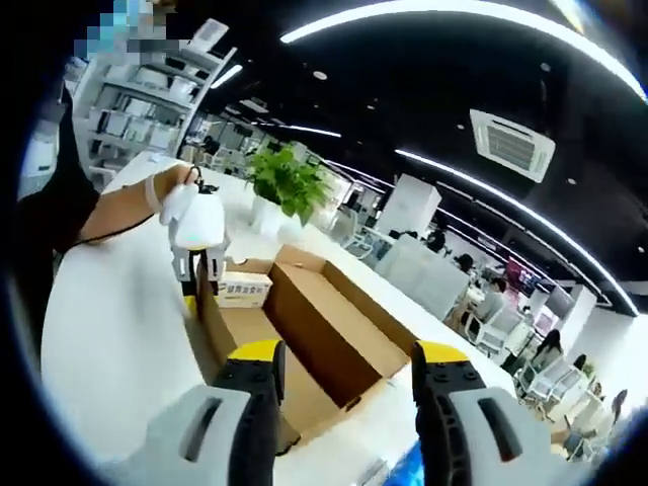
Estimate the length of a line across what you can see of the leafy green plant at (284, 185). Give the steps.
Actual size ≈ 17.3 cm
Edge pixels: (273, 202), (300, 163)
Size in pixels = √((300 - 273)² + (202 - 163)²) = 47 px
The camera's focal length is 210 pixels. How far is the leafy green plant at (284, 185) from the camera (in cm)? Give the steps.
Depth = focal length · actual size / size in pixels = 210 · 17.3 / 47 = 77.3 cm
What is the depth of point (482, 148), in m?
2.02
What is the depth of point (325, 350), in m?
0.30
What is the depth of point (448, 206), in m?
4.28
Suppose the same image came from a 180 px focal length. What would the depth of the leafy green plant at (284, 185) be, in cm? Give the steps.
Depth = focal length · actual size / size in pixels = 180 · 17.3 / 47 = 66.3 cm
